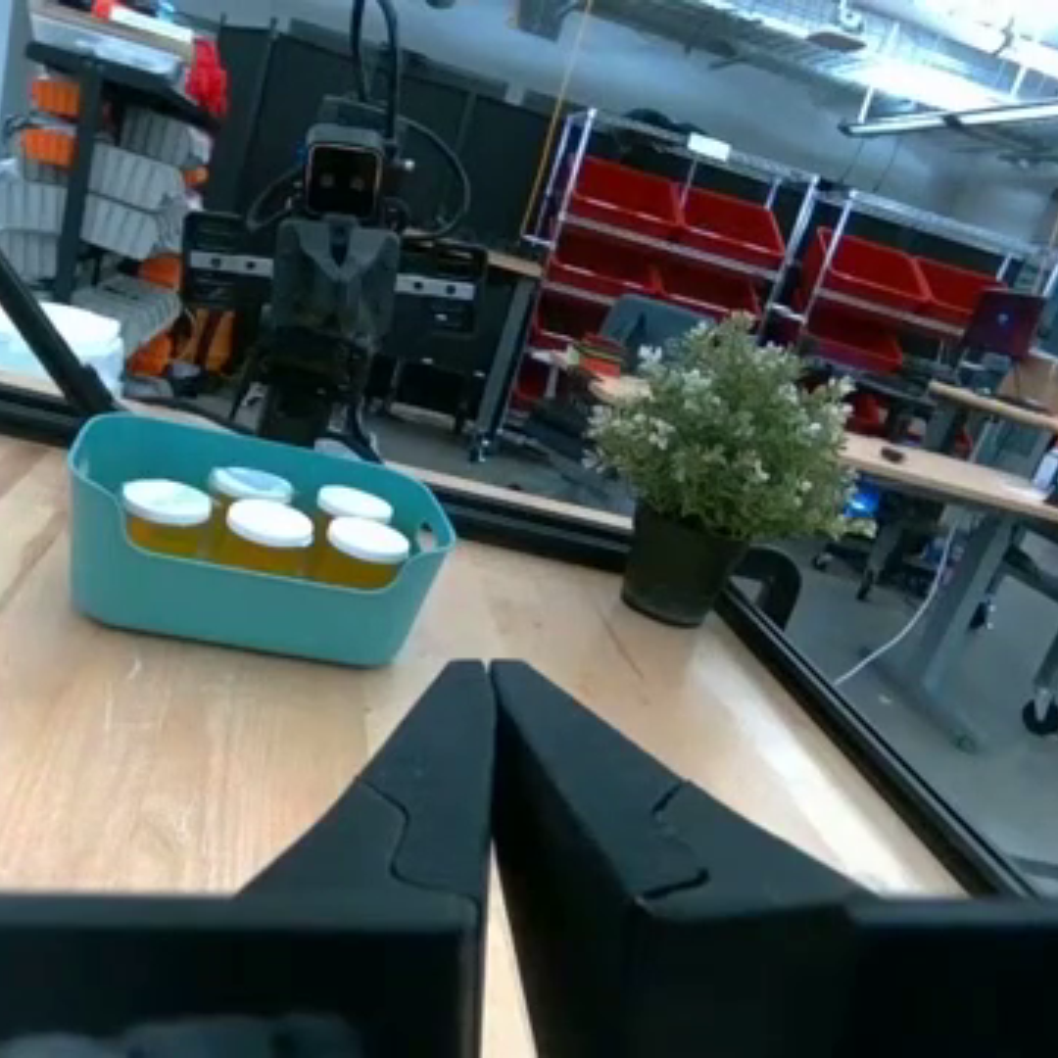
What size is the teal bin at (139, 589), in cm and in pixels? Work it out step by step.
Actual span: about 18.4 cm
Edge pixels: (70, 509), (434, 579)
Apparent span = sqrt((434 - 70)^2 + (579 - 509)^2) = 371 px
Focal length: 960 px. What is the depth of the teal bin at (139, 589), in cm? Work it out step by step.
Distance = focal length * actual span / apparent span = 960 * 18.4 / 371 = 47.6 cm
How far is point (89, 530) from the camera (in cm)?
46.1
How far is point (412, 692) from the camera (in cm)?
50.8
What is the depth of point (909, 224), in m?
4.52
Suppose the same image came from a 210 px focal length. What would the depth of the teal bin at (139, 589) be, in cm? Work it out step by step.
Distance = focal length * actual span / apparent span = 210 * 18.4 / 371 = 10.4 cm
